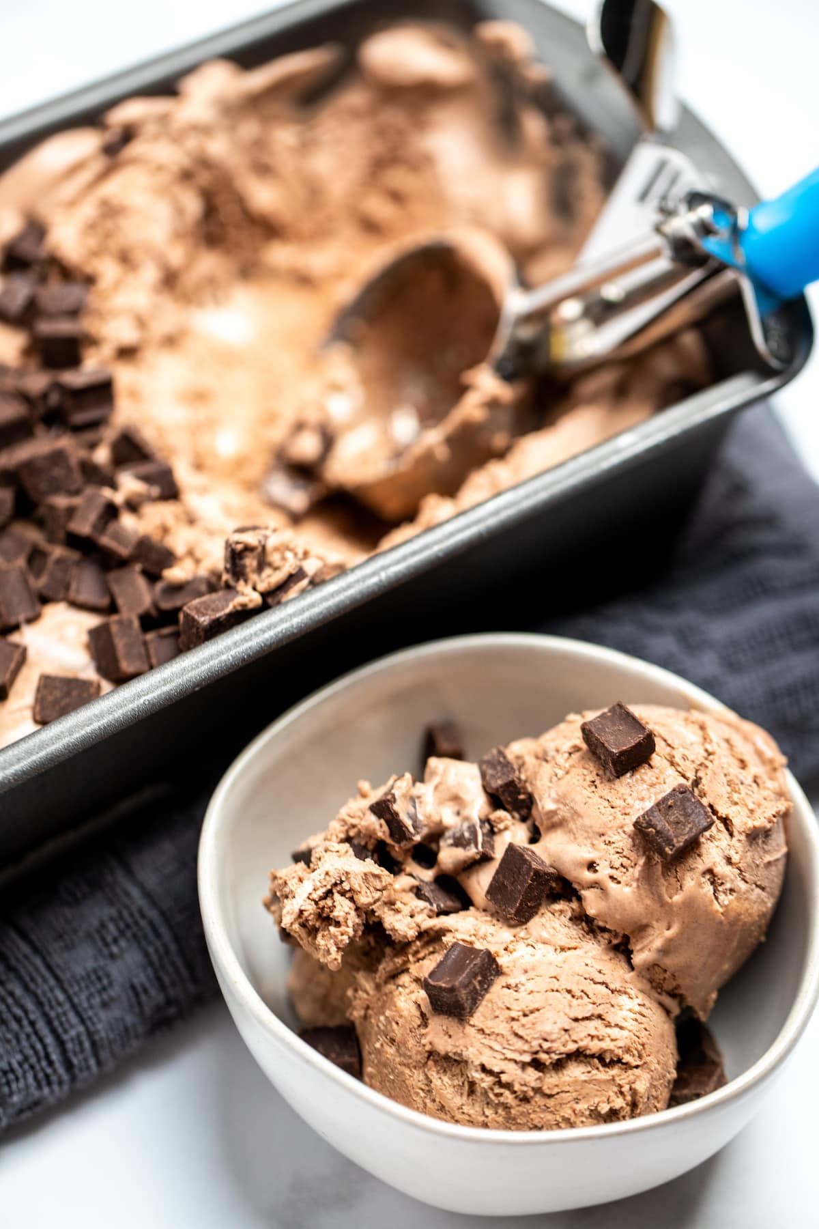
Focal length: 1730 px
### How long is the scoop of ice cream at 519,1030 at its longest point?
About 5.5cm

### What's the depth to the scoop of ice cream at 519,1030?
About 29.1cm

